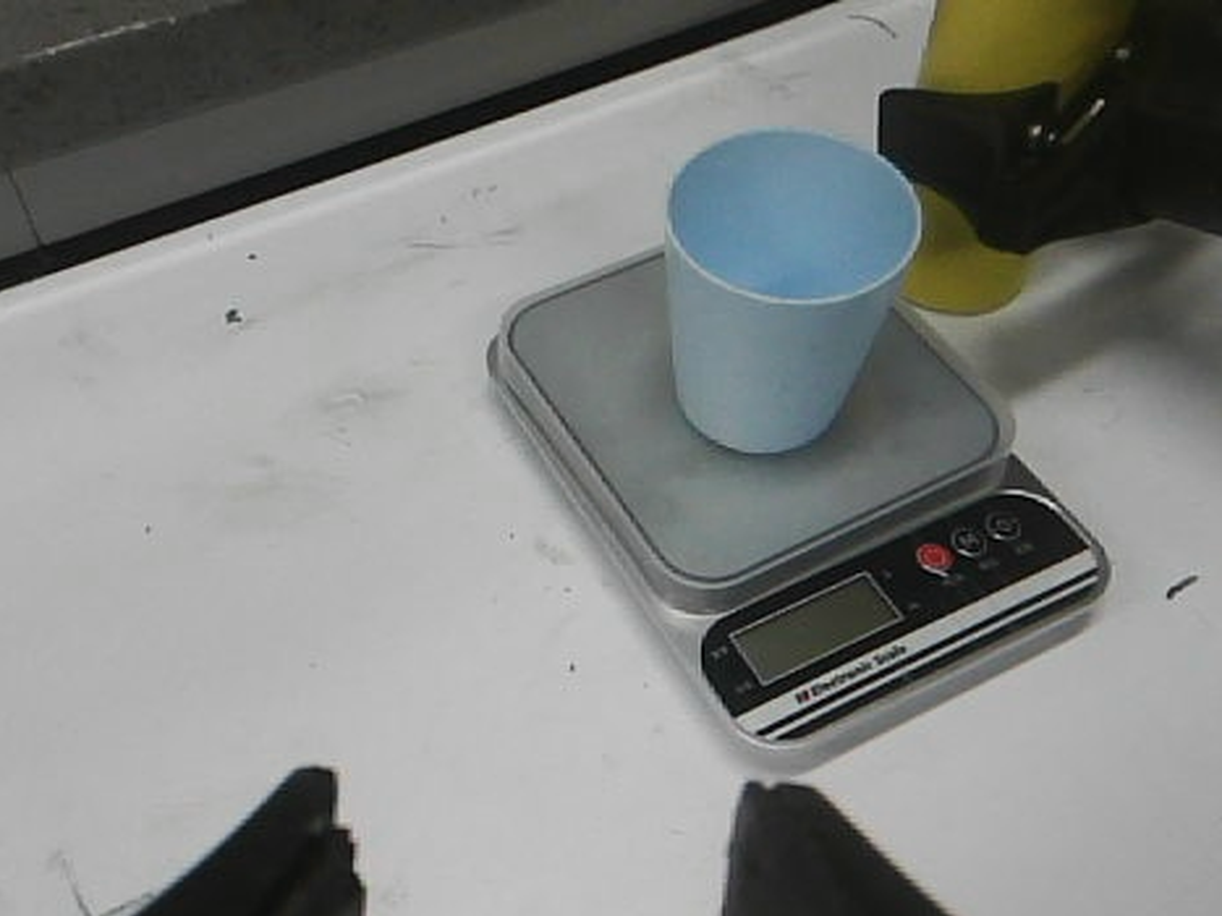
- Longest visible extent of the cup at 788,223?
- I'd put the cup at 788,223 at 3.9 inches.
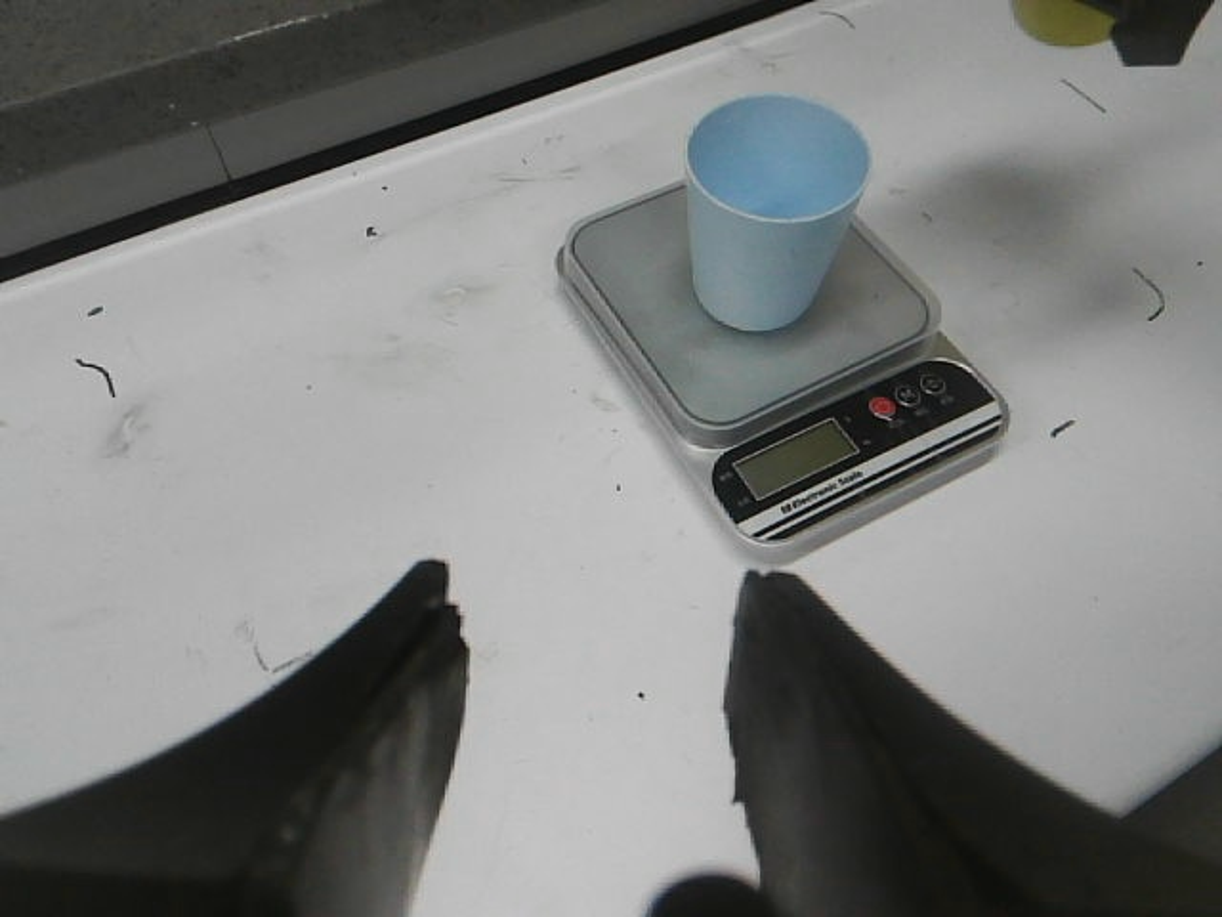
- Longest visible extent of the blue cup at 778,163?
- I'd put the blue cup at 778,163 at 3.9 inches.
